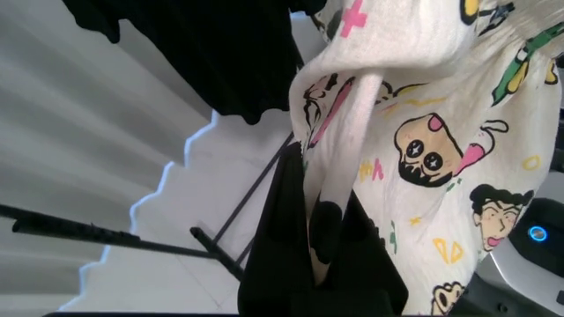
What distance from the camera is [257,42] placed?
0.685 m

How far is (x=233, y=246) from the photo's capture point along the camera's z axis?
1188 millimetres

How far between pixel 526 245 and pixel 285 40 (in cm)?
58.3

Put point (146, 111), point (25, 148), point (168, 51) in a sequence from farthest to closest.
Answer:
point (146, 111)
point (25, 148)
point (168, 51)

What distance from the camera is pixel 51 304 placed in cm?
122.4

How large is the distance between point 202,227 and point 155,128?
0.489 m

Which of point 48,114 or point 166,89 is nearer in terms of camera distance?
point 48,114

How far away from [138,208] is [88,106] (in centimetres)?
56.2

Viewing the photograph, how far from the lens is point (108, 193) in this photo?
1.275 meters

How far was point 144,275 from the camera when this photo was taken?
4.081 feet

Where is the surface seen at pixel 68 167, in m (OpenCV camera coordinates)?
(-0.803, 0.031, 1.084)

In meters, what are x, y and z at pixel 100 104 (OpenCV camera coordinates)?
(-0.660, -0.205, 1.055)

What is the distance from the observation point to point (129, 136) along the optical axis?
1.204 meters

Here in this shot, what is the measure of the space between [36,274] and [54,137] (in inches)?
23.61

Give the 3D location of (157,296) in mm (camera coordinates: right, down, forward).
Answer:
(-510, 571, 1192)

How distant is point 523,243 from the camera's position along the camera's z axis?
308 millimetres

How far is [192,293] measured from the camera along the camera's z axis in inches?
45.49

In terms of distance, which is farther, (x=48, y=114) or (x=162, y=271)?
(x=162, y=271)

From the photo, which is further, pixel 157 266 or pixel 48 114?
pixel 157 266

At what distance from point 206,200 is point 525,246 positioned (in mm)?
1166

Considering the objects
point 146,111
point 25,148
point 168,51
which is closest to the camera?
point 168,51

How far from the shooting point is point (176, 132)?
137.5 centimetres

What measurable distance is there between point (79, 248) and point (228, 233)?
655 millimetres
